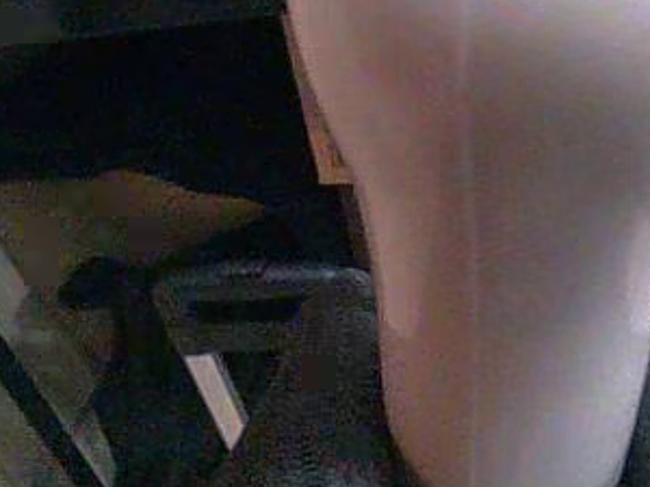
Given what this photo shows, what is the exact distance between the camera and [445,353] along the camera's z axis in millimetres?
59

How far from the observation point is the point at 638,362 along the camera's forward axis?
0.196 ft

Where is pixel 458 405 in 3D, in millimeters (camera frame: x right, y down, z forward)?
(9, 11, 61)

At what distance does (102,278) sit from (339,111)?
897 millimetres

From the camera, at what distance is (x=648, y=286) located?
0.185 ft

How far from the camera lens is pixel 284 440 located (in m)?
0.066

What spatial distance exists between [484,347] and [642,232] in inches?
0.49

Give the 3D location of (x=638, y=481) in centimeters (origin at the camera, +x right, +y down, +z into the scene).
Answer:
(2.4, 1.8, 6.5)

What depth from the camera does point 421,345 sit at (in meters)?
0.060

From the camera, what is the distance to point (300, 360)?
0.075 meters

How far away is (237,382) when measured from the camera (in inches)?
29.30

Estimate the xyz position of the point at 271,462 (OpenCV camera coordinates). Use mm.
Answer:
(-4, 16, 64)

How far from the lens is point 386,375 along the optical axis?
2.59 inches

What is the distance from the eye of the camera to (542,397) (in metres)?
0.058

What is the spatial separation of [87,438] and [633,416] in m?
1.014
